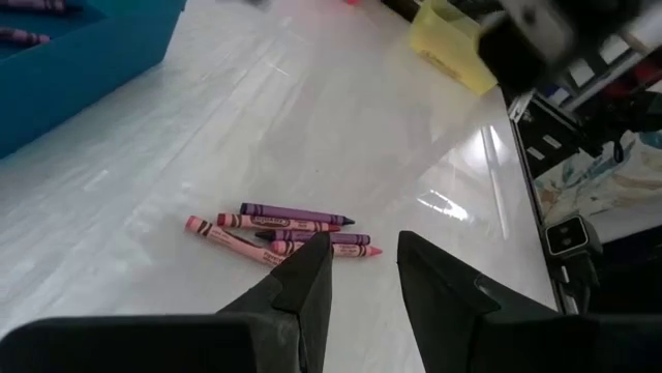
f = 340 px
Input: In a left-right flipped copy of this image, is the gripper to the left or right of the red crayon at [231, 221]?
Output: left
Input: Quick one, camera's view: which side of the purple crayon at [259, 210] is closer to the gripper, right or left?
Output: right
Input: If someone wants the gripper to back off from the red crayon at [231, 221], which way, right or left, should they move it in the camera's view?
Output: right
